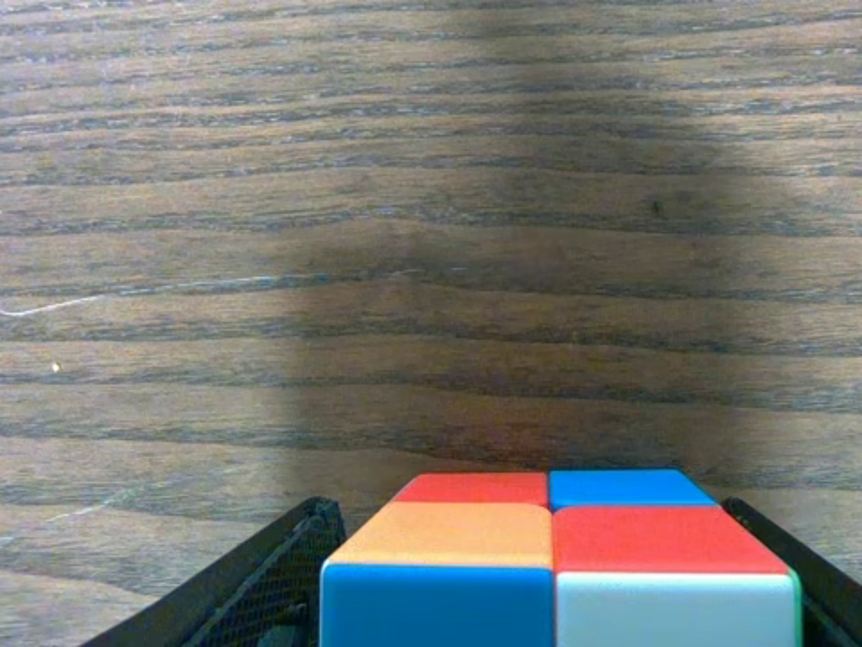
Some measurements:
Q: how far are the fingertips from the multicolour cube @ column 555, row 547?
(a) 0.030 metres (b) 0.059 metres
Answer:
(a)
